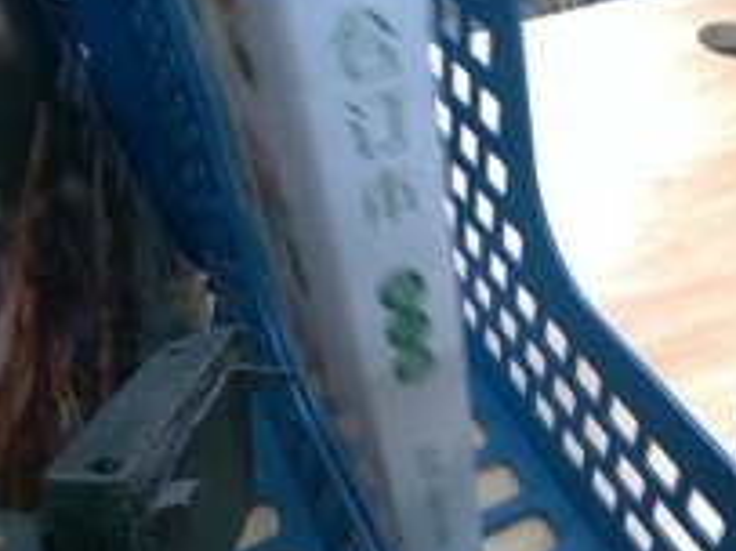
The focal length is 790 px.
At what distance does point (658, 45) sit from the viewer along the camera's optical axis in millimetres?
505

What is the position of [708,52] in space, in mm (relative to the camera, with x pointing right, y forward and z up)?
(216, 494, 141)

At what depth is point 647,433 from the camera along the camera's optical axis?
0.206 metres

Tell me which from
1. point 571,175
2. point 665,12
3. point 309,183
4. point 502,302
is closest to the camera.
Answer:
point 309,183

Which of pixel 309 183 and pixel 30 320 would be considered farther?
pixel 30 320

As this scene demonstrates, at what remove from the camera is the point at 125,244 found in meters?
0.261

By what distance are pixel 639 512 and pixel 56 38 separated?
0.743 feet

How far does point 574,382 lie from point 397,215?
0.151 meters

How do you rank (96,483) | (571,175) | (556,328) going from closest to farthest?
(96,483), (556,328), (571,175)

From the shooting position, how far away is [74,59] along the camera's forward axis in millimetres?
266

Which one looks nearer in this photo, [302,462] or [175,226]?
[302,462]

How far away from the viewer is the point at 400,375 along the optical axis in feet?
0.383

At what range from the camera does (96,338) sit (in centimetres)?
20.6

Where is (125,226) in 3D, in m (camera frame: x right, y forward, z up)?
(-0.080, 0.268, 0.016)

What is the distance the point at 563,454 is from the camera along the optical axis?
260 mm

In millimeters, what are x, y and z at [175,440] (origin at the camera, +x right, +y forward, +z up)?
(-19, 78, -16)

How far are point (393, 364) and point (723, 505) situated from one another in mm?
117

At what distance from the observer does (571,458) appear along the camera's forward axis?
0.256 meters

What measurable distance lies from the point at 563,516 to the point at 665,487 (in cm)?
6.2

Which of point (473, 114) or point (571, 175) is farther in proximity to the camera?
point (571, 175)

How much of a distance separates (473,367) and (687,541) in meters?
0.104

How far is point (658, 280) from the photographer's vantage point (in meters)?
0.349

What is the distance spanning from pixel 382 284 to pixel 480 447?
7.56 inches
